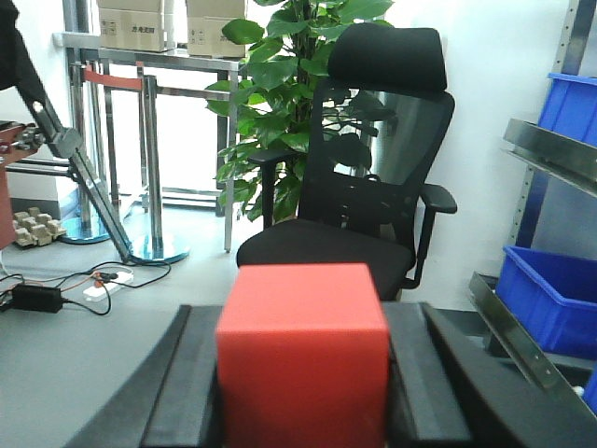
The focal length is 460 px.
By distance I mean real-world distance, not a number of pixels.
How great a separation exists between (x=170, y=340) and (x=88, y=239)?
247.7cm

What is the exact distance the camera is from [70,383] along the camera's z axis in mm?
1431

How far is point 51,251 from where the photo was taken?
2.238 metres

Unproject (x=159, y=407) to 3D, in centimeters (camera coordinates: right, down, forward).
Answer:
(-2.1, 3.1, 7.1)

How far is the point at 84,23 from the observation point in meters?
2.558

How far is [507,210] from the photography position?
163.9 cm

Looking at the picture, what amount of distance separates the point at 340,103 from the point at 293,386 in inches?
63.89

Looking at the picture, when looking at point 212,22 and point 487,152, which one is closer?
point 487,152

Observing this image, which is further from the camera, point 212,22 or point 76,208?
point 76,208

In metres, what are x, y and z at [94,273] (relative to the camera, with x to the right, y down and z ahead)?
(-0.871, 0.289, 1.962)

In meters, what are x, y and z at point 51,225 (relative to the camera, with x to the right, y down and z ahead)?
(-1.253, 0.098, 2.333)

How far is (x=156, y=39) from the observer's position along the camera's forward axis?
200.5 centimetres

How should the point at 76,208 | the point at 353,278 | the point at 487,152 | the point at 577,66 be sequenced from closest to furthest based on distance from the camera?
the point at 353,278
the point at 577,66
the point at 487,152
the point at 76,208

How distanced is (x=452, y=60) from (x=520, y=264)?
2.235 feet

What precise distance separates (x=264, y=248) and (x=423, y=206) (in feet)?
2.025

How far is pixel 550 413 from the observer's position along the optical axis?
0.066 metres

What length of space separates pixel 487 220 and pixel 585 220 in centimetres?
34.9

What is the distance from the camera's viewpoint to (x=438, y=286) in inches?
69.80

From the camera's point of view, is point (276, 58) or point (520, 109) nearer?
point (520, 109)

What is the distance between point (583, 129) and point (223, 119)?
1.919 metres

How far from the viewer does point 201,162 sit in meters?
2.811

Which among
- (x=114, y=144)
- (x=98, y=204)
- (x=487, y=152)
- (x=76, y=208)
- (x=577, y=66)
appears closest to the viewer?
(x=577, y=66)

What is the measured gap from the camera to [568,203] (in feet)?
5.399
